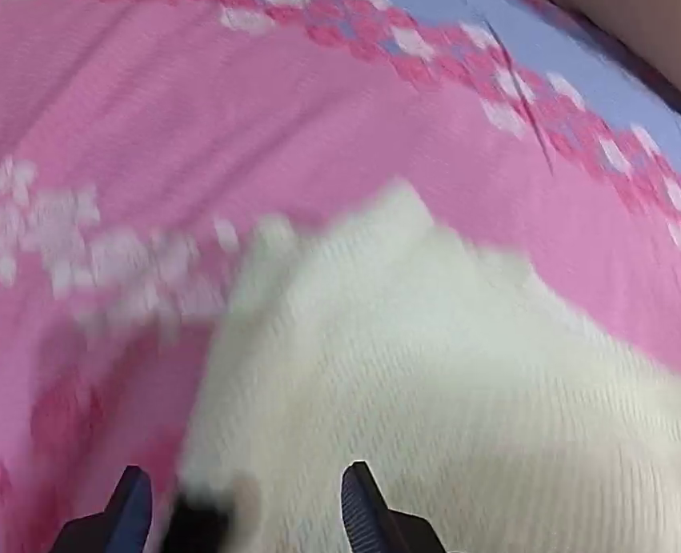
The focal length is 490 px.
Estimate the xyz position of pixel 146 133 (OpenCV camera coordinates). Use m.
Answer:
(-0.099, -0.079, 0.240)

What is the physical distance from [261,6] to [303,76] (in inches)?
3.55

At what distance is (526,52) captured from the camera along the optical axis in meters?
0.414

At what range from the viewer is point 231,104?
267mm

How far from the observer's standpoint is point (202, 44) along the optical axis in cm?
28.9

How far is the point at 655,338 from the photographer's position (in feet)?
0.954

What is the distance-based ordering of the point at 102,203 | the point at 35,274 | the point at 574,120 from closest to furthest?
the point at 35,274 < the point at 102,203 < the point at 574,120

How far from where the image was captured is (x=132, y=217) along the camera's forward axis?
8.42 inches

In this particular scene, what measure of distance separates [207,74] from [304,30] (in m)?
0.093

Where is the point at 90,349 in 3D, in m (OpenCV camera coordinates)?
(-0.100, 0.028, 0.179)

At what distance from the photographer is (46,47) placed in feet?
0.843

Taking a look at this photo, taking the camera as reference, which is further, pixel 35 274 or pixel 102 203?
pixel 102 203

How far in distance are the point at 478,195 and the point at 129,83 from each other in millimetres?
216

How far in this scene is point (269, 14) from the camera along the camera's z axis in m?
0.326

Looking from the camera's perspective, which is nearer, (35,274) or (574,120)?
(35,274)

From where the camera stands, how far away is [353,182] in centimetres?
26.3

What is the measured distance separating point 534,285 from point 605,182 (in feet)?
0.539

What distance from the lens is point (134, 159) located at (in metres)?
0.229

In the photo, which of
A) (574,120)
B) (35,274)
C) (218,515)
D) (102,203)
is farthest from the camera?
(574,120)

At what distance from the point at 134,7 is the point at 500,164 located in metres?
0.274

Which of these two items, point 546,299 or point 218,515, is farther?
point 546,299

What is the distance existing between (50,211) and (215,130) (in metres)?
0.098

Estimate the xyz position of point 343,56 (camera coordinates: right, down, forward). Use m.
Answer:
(0.008, -0.154, 0.321)
